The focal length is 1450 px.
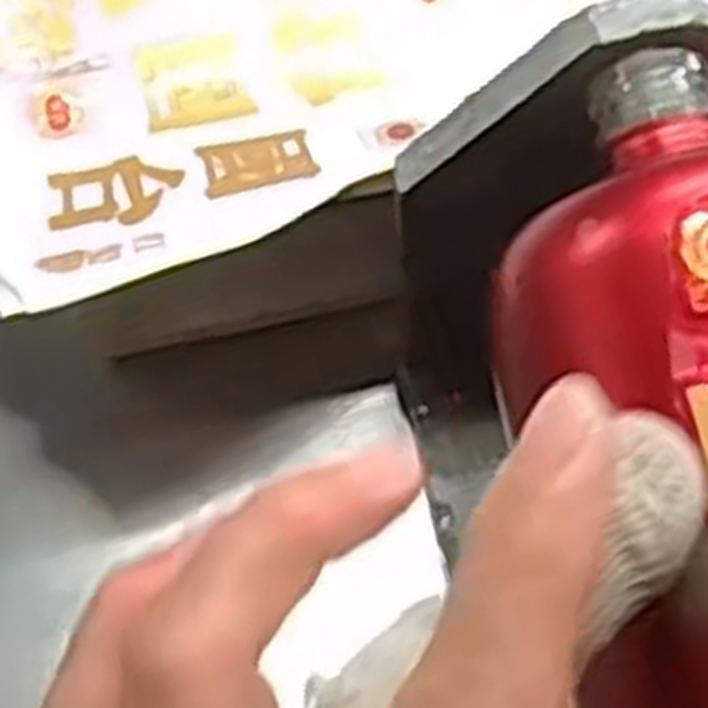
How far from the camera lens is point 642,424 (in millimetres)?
213

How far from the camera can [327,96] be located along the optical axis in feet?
1.165

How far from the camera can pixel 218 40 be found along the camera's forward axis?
14.43 inches

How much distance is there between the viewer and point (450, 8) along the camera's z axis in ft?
1.213

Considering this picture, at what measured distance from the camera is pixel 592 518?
18.7cm

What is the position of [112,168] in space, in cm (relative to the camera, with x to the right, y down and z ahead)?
(-5.6, -4.4, 33.9)

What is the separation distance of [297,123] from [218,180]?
34 millimetres

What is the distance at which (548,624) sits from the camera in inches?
7.23

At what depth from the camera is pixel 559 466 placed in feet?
0.621

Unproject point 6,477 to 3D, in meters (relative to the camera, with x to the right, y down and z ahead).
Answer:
(-0.086, 0.029, 0.373)

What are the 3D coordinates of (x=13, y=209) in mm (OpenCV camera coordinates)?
(-75, -33, 327)

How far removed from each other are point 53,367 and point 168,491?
0.047 metres

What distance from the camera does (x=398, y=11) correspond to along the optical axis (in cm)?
37.0

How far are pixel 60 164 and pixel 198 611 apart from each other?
0.541 ft

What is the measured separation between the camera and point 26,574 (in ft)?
1.192
